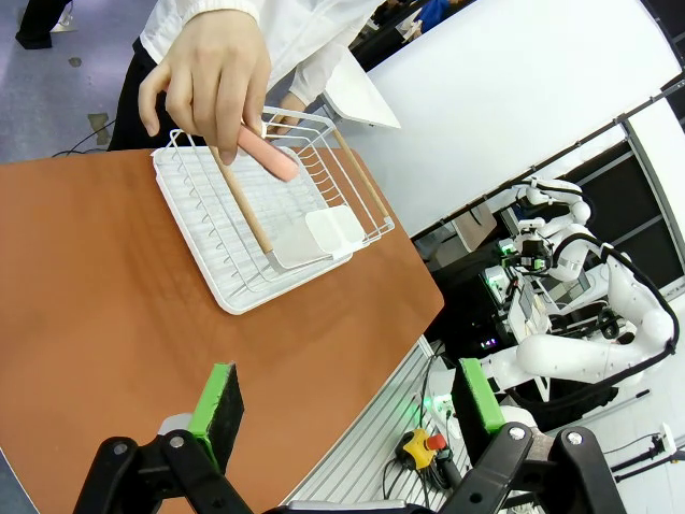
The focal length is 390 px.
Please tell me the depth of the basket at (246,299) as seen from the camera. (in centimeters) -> 61.1 centimeters
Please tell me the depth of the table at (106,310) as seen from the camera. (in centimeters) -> 43.1 centimeters
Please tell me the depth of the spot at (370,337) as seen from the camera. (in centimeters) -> 83.4 centimeters
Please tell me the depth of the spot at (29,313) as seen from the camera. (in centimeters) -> 34.6 centimeters
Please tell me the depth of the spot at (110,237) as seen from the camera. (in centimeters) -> 48.0 centimeters
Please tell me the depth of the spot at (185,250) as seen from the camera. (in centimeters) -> 57.5 centimeters
